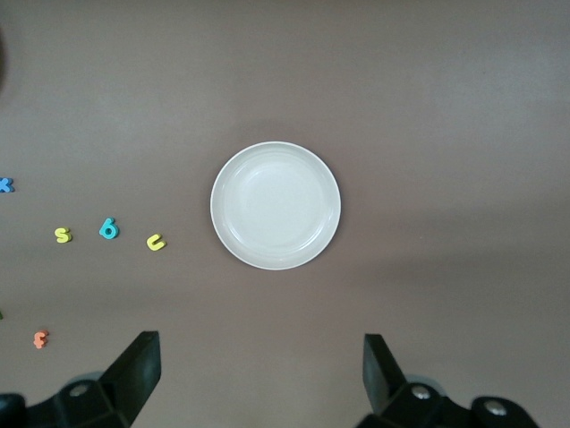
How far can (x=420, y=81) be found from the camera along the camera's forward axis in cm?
51.5

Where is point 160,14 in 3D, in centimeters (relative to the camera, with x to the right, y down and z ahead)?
(-18.3, -29.3, 50.8)

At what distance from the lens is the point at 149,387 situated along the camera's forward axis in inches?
5.50

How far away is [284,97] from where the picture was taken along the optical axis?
0.524m

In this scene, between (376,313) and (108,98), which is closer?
(108,98)

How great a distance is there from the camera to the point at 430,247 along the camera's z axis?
1.829 feet

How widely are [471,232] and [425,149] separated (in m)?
0.155

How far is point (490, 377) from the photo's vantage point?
592 mm

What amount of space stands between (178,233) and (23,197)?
257mm

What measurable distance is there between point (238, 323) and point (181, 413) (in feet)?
0.681

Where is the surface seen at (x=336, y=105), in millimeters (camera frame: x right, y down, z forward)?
(77, -165, 524)

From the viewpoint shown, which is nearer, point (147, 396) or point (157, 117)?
point (147, 396)

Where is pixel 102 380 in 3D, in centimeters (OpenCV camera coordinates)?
(-6.1, 5.6, 11.5)

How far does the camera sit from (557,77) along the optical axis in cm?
51.1

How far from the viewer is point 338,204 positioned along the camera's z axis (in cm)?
52.8

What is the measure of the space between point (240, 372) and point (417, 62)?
581 millimetres

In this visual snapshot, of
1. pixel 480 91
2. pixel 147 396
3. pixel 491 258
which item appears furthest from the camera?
pixel 491 258

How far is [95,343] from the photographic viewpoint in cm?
60.2

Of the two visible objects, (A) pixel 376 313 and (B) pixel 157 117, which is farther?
(A) pixel 376 313

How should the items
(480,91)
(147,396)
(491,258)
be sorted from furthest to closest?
1. (491,258)
2. (480,91)
3. (147,396)

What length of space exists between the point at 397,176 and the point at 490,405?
1.552ft

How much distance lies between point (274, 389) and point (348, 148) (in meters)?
0.434

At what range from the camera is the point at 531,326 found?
0.574m
